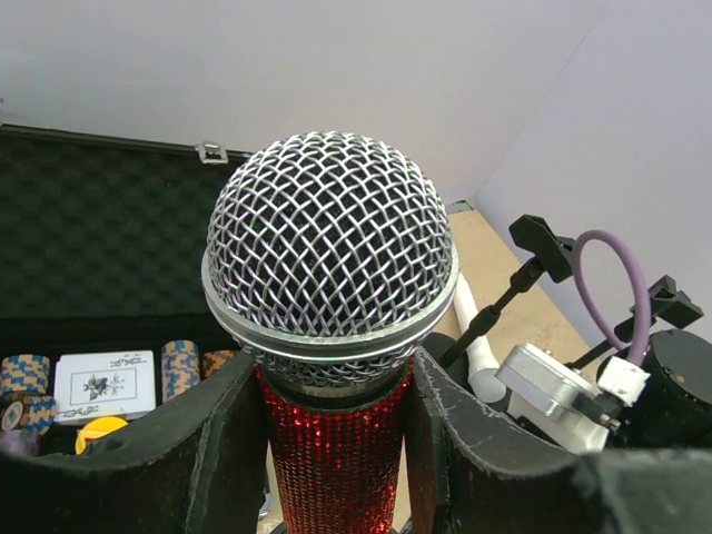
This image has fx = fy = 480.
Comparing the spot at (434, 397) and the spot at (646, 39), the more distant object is the spot at (646, 39).
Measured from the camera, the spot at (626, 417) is 30.0 centimeters away.
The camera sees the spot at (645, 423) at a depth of 29.1 centimeters.
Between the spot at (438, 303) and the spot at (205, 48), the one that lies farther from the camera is the spot at (205, 48).
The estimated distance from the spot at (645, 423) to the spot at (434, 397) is 26.6 centimeters.
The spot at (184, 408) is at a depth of 8.6 centimeters.
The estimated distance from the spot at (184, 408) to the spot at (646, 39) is 84.5 centimeters.
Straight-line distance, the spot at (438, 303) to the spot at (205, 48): 48.5 centimeters.
